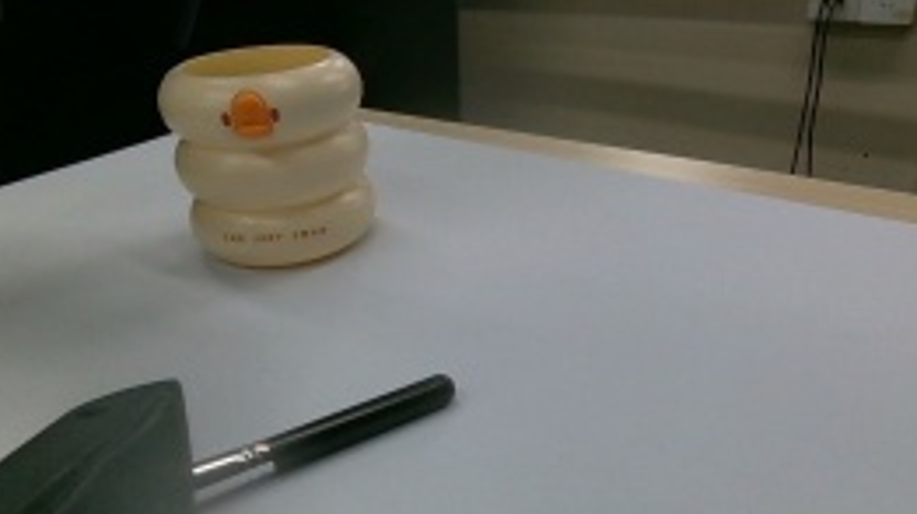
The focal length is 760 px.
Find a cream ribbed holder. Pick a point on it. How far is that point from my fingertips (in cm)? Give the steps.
Where the fingertips would meet: at (553, 400), depth ≈ 11.2 cm
Cream ribbed holder: at (260, 103), depth ≈ 35.4 cm
Forward = object depth - fingertip depth = 35.4 - 11.2 = 24.2 cm
Right of the fingertips ≈ -11.7 cm
Down from the fingertips ≈ -12.4 cm
Distance = √(forward² + right² + down²) = √(24.2² + (-11.7)² + (-12.4)²) = 29.6 cm
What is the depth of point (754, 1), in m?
1.389
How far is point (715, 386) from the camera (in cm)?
29.4
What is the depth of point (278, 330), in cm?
35.1
